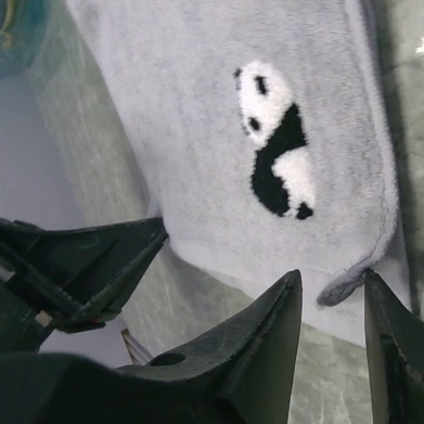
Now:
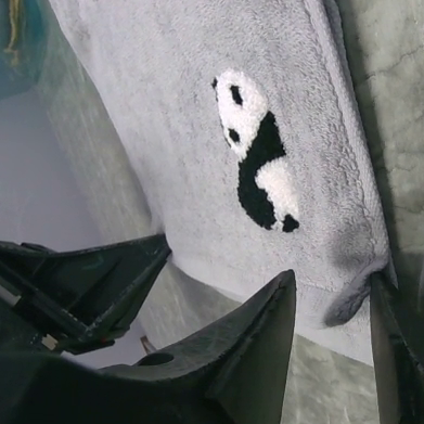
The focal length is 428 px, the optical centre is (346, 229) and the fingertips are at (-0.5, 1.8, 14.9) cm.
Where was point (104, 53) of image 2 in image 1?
[115, 35]
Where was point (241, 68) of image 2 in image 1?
[269, 60]
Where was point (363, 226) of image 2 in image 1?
[380, 216]
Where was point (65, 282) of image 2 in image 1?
[59, 261]
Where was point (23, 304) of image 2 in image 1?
[16, 280]
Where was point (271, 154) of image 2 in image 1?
[292, 144]
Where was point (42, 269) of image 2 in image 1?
[37, 247]
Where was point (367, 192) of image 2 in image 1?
[387, 185]
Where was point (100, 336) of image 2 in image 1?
[92, 317]
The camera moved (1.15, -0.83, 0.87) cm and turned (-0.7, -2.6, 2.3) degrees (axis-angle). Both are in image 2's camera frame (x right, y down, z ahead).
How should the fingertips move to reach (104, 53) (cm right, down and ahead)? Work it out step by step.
Same point in image 1: (115, 35)
Lens distortion: small
With the camera's turn undone = (115, 35) rotated by (0.7, 2.6, -2.3) degrees = (131, 42)
Disparity in x = 131 - 104 = 27 px
Pixels from centre = 131 - 346 = -215 px
Depth = (focal length * move right - pixels from centre * move ahead) / disparity = (428 * 1.15 - (-215) * 0.87) / 27 = (492.2 - (-187.05)) / 27 = 679.25 / 27 = 25.2 cm
Right of the camera ~ -14.5 cm
Down from the camera ~ -10.5 cm
Offset = (right, down, depth) - fingertips = (-14.5, -10.5, 25.2) - (-0.5, 1.8, 14.9) = (-14.0, -12.3, 10.3) cm
Between the fingers? no
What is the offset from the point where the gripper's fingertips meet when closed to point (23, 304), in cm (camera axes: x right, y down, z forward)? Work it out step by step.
Same point in image 1: (16, 280)
Lens distortion: small
With the camera's turn undone = (16, 280) rotated by (0.7, 2.6, -2.3) degrees = (49, 285)
Disparity in x = 49 - 23 = 26 px
Pixels from centre = 49 - 346 = -297 px
Depth = (focal length * move right - pixels from centre * move ahead) / disparity = (428 * 1.15 - (-297) * 0.87) / 26 = (492.2 - (-258.39)) / 26 = 750.59 / 26 = 28.9 cm
Right of the camera ~ -22.2 cm
Down from the camera ~ 5.1 cm
Offset = (right, down, depth) - fingertips = (-22.2, 5.1, 28.9) - (-0.5, 1.8, 14.9) = (-21.7, 3.3, 14.0) cm
Between the fingers? no
